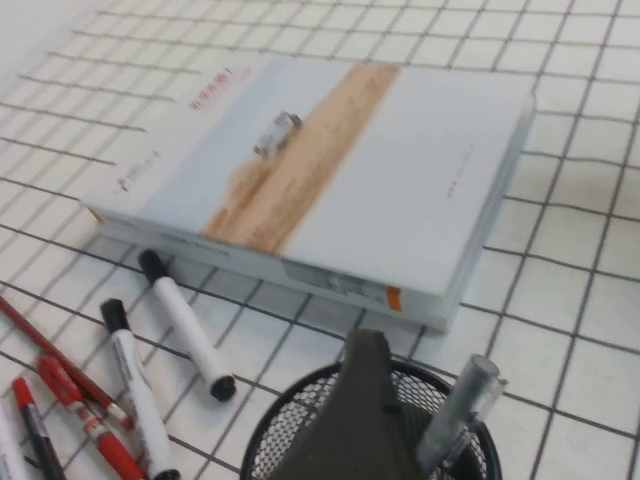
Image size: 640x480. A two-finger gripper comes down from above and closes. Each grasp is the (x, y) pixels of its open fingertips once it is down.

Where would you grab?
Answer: [[159, 337], [210, 306]]

